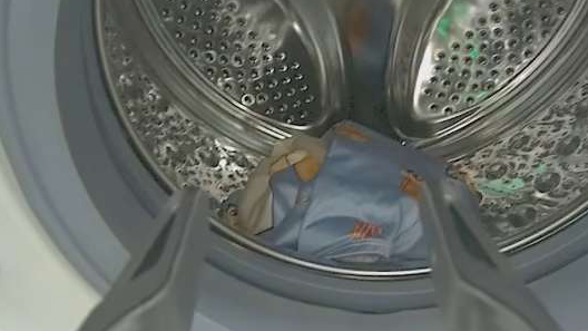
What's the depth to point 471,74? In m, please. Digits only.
0.555

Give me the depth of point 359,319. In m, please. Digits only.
0.298

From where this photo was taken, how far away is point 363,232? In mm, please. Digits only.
394

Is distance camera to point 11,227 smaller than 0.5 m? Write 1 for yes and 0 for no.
1

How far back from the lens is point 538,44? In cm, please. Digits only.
53.2

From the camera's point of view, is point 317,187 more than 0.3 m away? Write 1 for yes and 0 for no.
1

